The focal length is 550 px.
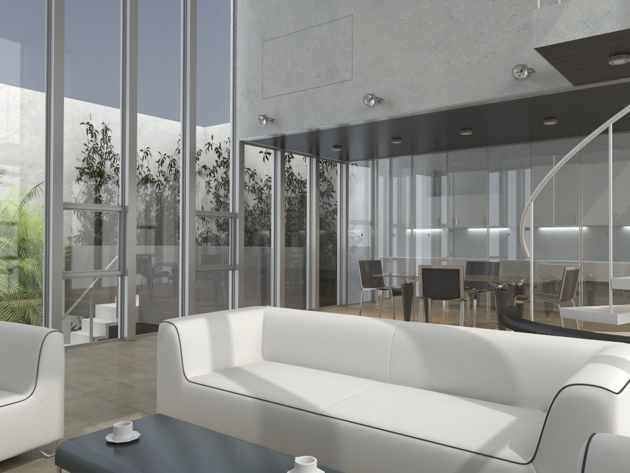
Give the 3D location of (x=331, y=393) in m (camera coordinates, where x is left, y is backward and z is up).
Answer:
(-0.09, -2.92, -0.84)

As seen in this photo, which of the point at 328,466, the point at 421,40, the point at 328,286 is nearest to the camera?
the point at 328,466

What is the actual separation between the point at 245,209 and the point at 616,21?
5.55m

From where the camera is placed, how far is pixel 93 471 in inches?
78.7

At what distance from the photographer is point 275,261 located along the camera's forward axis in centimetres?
876

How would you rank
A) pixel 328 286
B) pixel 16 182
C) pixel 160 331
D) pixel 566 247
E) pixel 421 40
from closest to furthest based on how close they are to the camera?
pixel 160 331
pixel 16 182
pixel 421 40
pixel 566 247
pixel 328 286

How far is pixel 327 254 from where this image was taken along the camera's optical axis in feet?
32.5

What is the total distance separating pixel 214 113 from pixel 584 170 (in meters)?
5.30

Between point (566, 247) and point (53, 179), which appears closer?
point (53, 179)

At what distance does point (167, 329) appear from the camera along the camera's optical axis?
11.1 feet

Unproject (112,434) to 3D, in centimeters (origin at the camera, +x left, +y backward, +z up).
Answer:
(83, -224, -81)

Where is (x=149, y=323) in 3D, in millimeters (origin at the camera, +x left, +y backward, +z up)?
(2097, -6927, -1097)

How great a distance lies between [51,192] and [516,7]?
5.22 m

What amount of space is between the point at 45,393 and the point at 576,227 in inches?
280

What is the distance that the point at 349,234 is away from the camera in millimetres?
10160

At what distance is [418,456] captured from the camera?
7.57ft

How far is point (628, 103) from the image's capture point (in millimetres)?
5851

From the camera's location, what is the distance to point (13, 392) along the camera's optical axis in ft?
9.76

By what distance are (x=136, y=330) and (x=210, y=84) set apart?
3.54 meters

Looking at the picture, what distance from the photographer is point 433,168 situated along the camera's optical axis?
909 centimetres

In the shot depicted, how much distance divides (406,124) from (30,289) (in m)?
4.78

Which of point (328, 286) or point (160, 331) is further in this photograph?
point (328, 286)

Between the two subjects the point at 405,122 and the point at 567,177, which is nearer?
the point at 405,122
